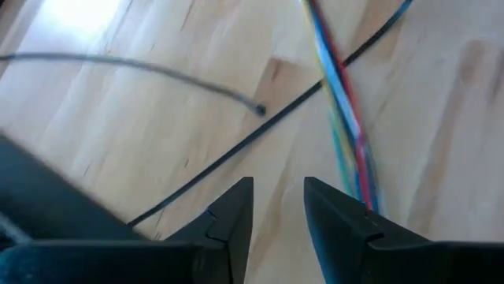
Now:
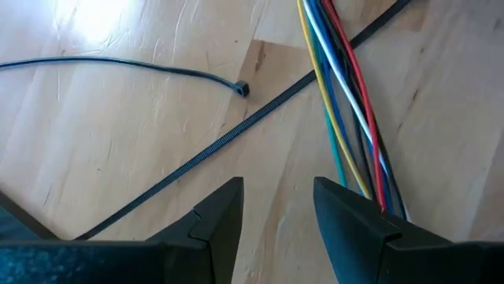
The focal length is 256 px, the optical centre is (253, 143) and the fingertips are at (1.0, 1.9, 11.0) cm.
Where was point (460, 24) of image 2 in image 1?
[415, 60]
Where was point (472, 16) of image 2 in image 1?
[422, 55]
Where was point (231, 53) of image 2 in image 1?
[253, 68]
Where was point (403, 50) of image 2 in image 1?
[378, 73]
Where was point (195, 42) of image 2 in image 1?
[224, 59]
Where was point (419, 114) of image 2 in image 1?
[385, 119]
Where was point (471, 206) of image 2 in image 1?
[408, 195]
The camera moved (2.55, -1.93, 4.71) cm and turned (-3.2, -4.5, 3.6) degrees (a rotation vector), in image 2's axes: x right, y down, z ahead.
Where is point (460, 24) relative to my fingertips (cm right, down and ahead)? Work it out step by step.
In image 1: (415, 60)
Lens distortion: small
With the camera's turn undone = (415, 60) rotated by (3.2, 4.5, -3.6) degrees = (442, 27)
Parallax in x = 442 - 460 = -18 px
Pixels from centre = 442 - 253 = 189 px
Depth = (focal length * move right - pixels from centre * move ahead) / parallax = (256 * 2.55 - 189 * 4.71) / (-18) = (652.8 - 890.19) / (-18) = -237.39 / (-18) = 13.2 cm
Right of the camera = (x - centre x) * depth / focal length = (460 - 253) * 13.2 / 256 = 10.7 cm
Down from the camera = (y - centre y) * depth / focal length = (24 - 143) * 13.2 / 256 = -6.1 cm
Offset = (right, down, depth) - fingertips = (10.7, -6.1, 13.2) - (1.0, 1.9, 11.0) = (9.7, -8.0, 2.2) cm
Between the fingers? no
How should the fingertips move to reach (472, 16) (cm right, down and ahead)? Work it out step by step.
In image 1: (422, 55)
Lens distortion: small
With the camera's turn undone = (422, 55) rotated by (3.2, 4.5, -3.6) degrees = (450, 21)
Parallax in x = 450 - 472 = -22 px
Pixels from centre = 450 - 253 = 197 px
Depth = (focal length * move right - pixels from centre * move ahead) / parallax = (256 * 2.55 - 197 * 4.71) / (-22) = (652.8 - 927.87) / (-22) = -275.07 / (-22) = 12.5 cm
Right of the camera = (x - centre x) * depth / focal length = (472 - 253) * 12.5 / 256 = 10.7 cm
Down from the camera = (y - centre y) * depth / focal length = (16 - 143) * 12.5 / 256 = -6.2 cm
Offset = (right, down, depth) - fingertips = (10.7, -6.2, 12.5) - (1.0, 1.9, 11.0) = (9.7, -8.1, 1.5) cm
Between the fingers? no
